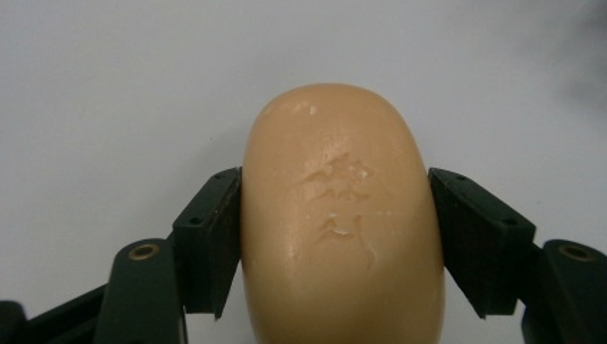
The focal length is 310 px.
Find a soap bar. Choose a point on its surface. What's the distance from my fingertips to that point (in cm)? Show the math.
Where the fingertips would meet: pixel (330, 192), depth ≈ 11.4 cm
Soap bar: pixel (342, 257), depth ≈ 7.3 cm
Ahead = object depth − fingertip depth = 7.3 − 11.4 = -4.1 cm
Right of the fingertips ≈ 0.0 cm
Down from the fingertips ≈ 1.3 cm
Total distance = √(ahead² + right² + down²) = √((-4.1)² + 0.0² + 1.3²) = 4.3 cm
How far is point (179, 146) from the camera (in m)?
0.171
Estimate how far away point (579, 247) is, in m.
0.064
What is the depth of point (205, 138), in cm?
17.2
